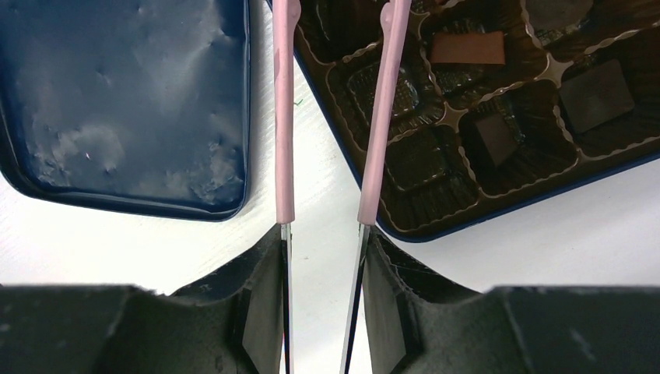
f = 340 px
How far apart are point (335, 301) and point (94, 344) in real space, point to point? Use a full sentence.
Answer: The direct distance between point (335, 301) and point (94, 344) works out to 9 inches.
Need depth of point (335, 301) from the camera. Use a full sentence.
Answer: From where the picture was taken, point (335, 301) is about 10 inches away.
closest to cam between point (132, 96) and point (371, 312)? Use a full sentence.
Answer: The nearer to the camera, of point (132, 96) and point (371, 312), is point (371, 312).
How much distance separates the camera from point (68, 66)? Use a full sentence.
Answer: The z-distance from the camera to point (68, 66) is 8 inches.
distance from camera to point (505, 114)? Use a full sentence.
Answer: Judging by eye, point (505, 114) is 7 inches from the camera.
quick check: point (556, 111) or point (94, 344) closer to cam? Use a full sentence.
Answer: Out of point (556, 111) and point (94, 344), closest to the camera is point (94, 344).
